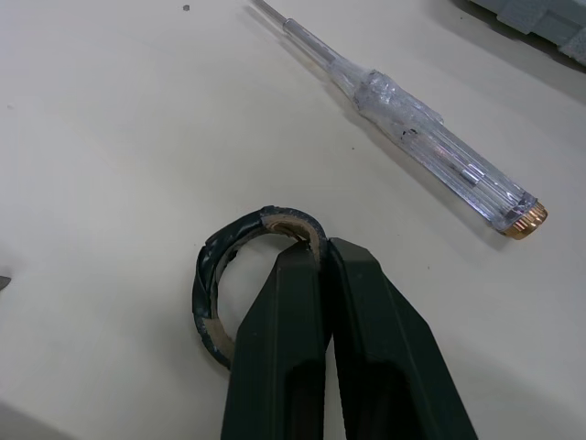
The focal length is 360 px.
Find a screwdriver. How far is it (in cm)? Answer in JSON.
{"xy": [414, 127], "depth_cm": 11.4}
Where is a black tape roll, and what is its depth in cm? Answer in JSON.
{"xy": [289, 222], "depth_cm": 9.6}
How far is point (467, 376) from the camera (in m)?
0.093
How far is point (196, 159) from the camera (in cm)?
11.7
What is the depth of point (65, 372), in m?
0.096
